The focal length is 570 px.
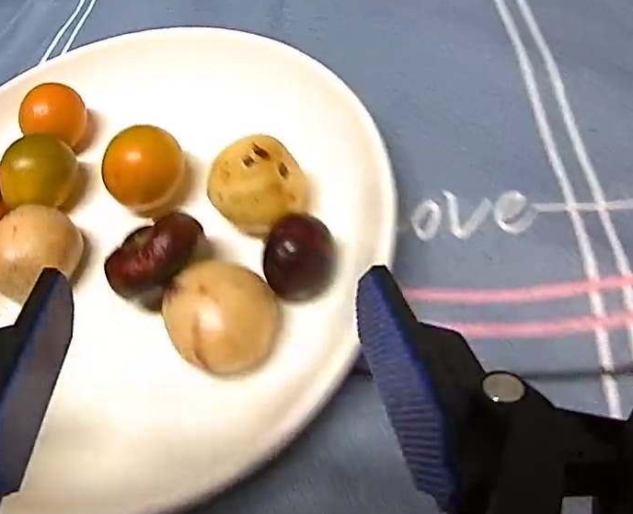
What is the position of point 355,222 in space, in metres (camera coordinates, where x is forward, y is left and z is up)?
(0.214, -0.015, 0.013)

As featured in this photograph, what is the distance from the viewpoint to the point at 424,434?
0.285 feet

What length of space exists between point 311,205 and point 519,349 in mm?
104

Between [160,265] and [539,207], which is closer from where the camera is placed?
[160,265]

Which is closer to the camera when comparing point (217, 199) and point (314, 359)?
point (314, 359)

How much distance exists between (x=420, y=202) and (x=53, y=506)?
7.13 inches

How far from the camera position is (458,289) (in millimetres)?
211

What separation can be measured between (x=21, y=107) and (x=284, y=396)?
0.659ft

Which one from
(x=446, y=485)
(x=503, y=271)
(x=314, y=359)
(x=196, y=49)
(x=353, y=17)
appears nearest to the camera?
(x=446, y=485)

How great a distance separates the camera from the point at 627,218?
20.9 cm

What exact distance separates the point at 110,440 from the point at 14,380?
0.420 feet

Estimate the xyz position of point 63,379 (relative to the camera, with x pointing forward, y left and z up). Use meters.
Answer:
(0.209, 0.099, -0.053)

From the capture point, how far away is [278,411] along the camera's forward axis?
17.5 cm

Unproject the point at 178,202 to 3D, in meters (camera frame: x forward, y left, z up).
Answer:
(0.250, 0.062, 0.024)

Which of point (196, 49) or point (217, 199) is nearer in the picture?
point (217, 199)

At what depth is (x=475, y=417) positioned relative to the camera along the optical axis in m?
0.08

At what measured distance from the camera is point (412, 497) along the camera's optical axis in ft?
0.57

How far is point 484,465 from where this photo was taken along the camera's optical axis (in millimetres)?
76

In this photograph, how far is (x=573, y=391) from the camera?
0.18m

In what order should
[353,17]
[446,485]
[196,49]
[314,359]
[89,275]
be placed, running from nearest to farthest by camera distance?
[446,485] < [314,359] < [89,275] < [196,49] < [353,17]

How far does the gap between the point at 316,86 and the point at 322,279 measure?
3.61 inches

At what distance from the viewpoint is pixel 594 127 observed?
9.30 inches

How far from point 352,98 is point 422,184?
0.155 feet
